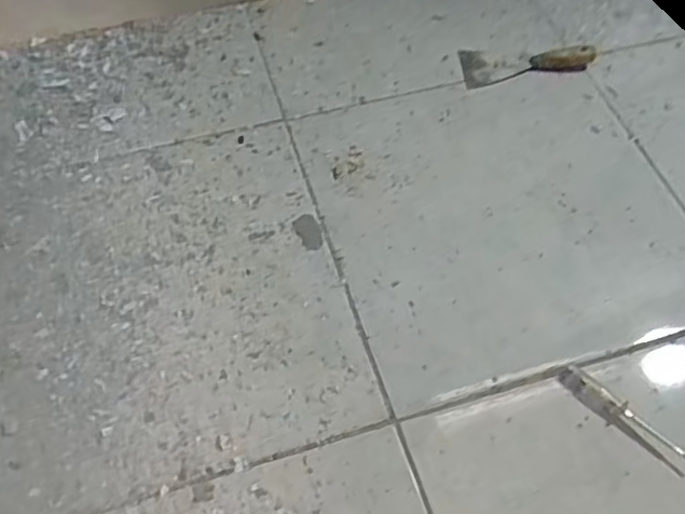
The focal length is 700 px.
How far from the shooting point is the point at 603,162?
0.81 m

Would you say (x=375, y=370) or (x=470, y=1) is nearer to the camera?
(x=375, y=370)

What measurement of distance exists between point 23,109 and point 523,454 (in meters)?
0.70

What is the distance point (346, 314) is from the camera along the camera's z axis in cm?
71.5

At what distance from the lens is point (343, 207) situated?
79.0 cm

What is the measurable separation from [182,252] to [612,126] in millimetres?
533

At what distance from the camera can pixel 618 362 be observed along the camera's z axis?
67.5cm

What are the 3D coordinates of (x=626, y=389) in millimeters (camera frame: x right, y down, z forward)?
(276, 128, 678)

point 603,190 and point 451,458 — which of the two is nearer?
point 451,458

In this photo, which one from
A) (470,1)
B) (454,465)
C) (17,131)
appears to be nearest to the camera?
(454,465)

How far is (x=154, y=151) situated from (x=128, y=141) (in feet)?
0.11

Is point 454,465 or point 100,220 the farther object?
point 100,220

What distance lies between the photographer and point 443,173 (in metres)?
0.80

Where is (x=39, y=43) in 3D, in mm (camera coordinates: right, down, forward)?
(-397, -279, 913)

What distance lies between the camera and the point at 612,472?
635 mm

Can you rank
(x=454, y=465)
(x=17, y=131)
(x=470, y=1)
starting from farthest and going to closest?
(x=470, y=1) > (x=17, y=131) > (x=454, y=465)

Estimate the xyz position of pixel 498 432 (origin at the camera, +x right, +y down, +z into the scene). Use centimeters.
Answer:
(14.6, 16.4, 65.2)

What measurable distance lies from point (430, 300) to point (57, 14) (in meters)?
0.62

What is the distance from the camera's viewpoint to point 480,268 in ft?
2.42

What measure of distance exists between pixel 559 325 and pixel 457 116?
29.6cm

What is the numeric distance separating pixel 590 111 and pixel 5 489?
75.9cm

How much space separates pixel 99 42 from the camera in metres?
0.92

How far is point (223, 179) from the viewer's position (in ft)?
2.65
